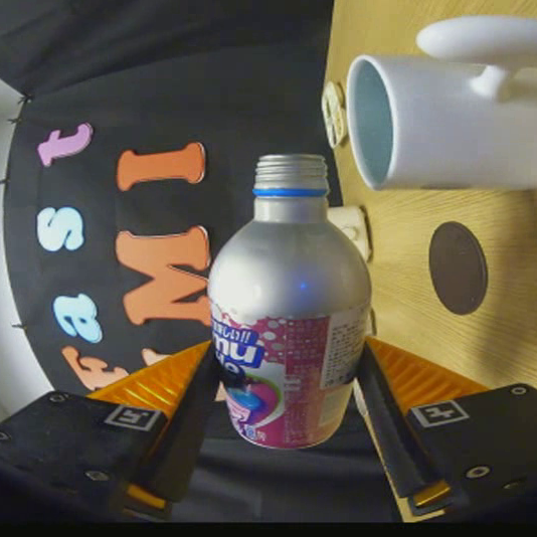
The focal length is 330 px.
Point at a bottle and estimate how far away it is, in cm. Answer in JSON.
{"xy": [289, 289], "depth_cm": 10.0}
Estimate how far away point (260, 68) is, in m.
0.709
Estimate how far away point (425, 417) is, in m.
0.066
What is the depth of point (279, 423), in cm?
11.0
